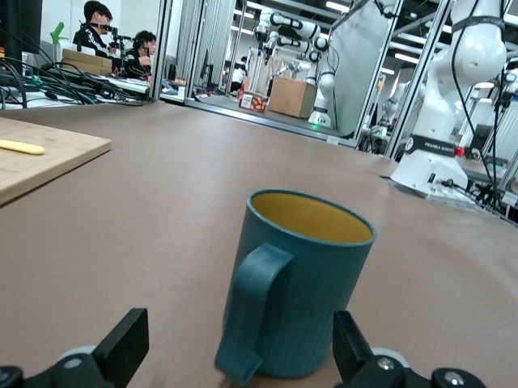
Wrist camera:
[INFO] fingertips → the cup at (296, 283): 35 mm
